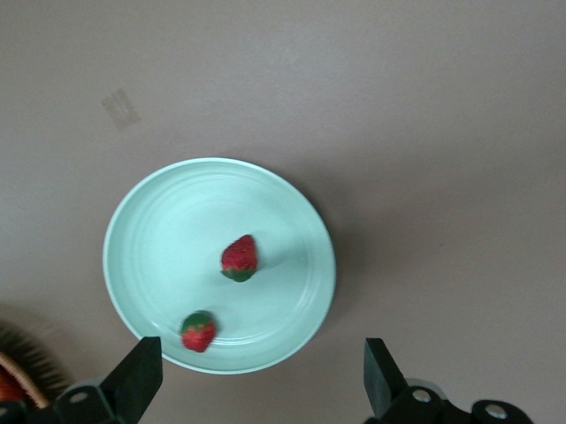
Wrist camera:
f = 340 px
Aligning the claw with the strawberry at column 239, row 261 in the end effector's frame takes 0.03m to the left and 0.01m up.
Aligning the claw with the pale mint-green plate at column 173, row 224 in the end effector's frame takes 0.09m to the left and 0.04m up.
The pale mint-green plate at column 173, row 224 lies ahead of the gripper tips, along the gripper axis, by 0.14m.
